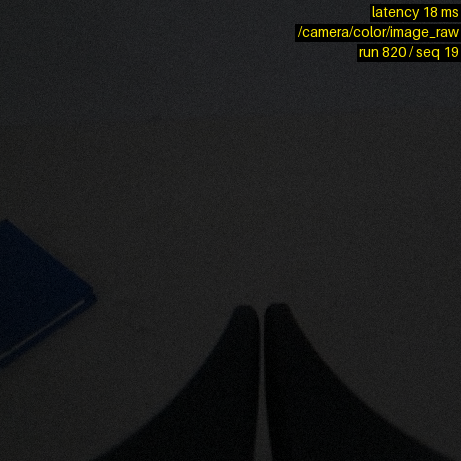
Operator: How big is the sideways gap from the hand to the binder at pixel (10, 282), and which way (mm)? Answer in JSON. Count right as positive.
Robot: {"right_mm": -211}
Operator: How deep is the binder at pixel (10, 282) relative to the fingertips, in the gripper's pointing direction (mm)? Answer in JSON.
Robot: {"value_mm": 257}
